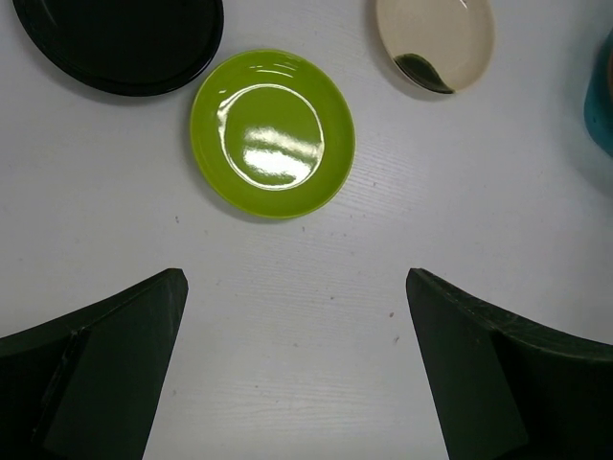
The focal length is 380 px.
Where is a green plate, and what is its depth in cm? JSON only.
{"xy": [273, 136], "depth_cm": 34.3}
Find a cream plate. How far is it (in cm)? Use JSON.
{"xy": [439, 40], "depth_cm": 40.9}
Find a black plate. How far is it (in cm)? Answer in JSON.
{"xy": [122, 47], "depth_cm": 29.7}
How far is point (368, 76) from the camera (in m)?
0.38
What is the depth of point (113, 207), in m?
0.30
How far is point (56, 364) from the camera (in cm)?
7.5
